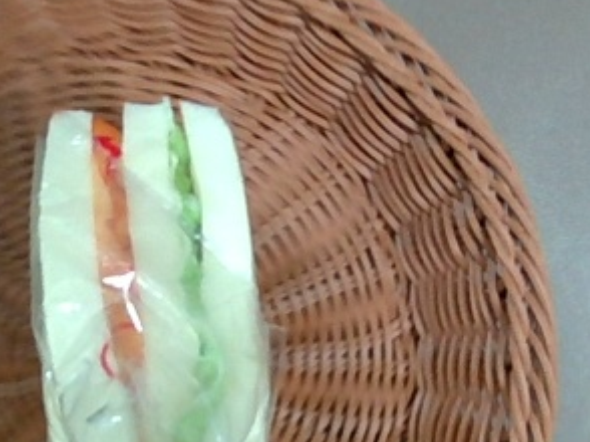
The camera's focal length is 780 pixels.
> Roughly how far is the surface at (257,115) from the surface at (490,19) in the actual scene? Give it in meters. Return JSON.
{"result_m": 0.092}
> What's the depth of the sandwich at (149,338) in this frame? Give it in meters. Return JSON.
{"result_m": 0.142}
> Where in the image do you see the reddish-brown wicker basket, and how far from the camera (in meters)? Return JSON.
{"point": [408, 258], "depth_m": 0.274}
